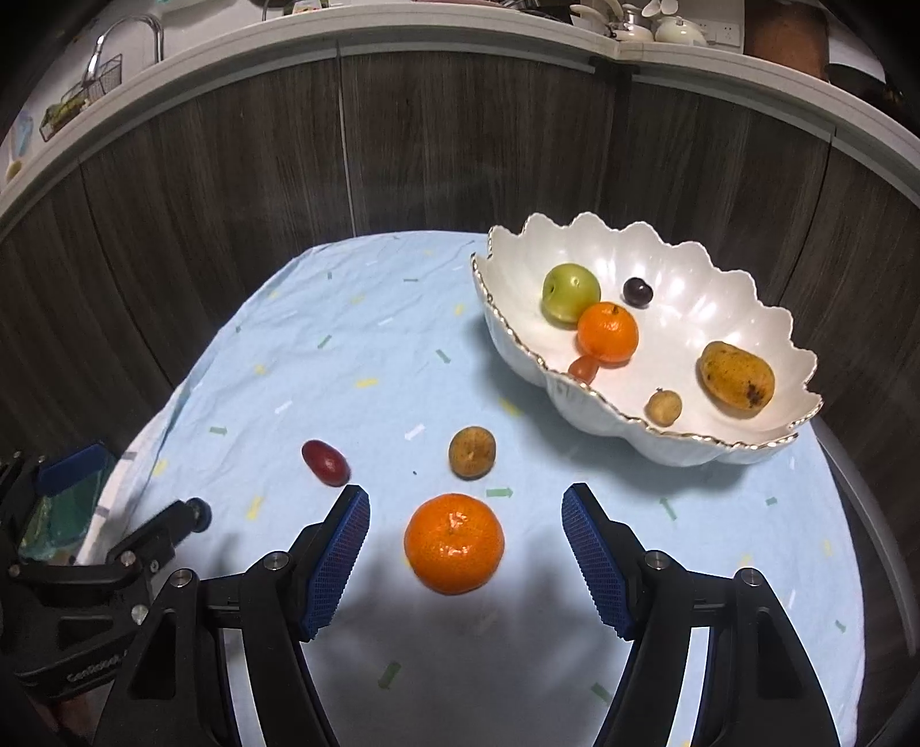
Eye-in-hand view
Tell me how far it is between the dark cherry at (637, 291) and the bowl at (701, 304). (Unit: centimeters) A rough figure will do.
7 cm

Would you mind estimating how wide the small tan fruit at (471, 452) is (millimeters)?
25 mm

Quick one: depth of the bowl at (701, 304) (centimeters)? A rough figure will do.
29 cm

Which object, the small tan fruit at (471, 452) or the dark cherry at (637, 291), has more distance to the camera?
The dark cherry

